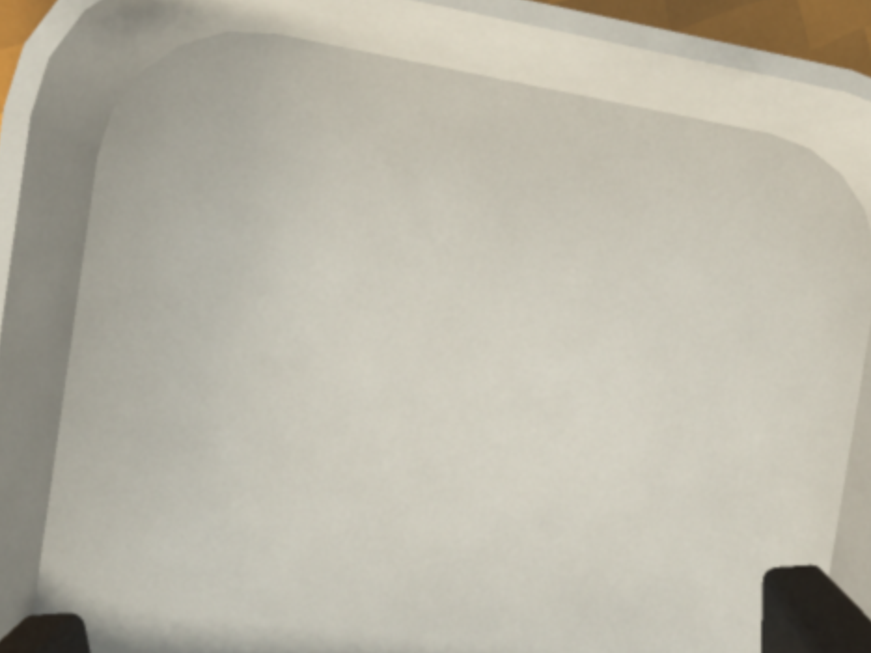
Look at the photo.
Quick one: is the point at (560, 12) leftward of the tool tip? No
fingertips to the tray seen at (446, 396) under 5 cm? No
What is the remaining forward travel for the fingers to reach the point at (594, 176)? About 0.109 m, forward only.
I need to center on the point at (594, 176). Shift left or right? The point at (594, 176)? right.
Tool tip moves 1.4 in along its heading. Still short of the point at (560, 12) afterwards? Yes
